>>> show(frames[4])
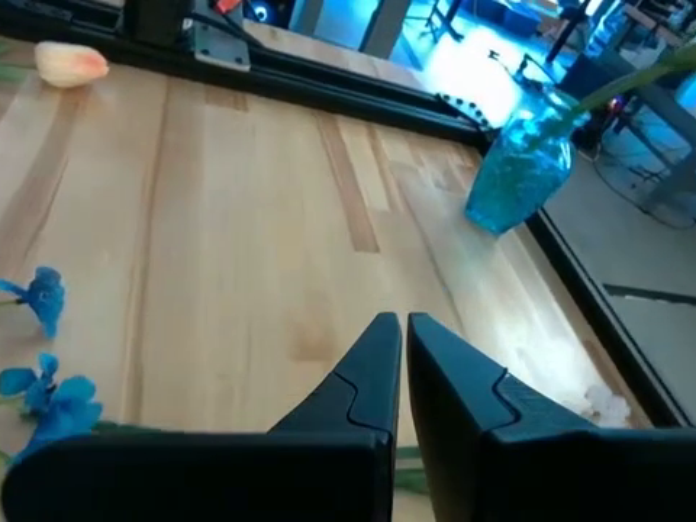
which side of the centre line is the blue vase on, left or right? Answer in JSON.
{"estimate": "right"}
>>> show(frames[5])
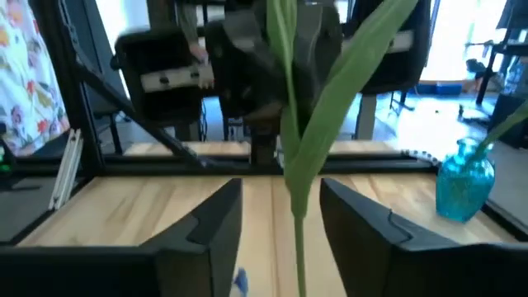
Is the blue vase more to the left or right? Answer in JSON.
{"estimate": "right"}
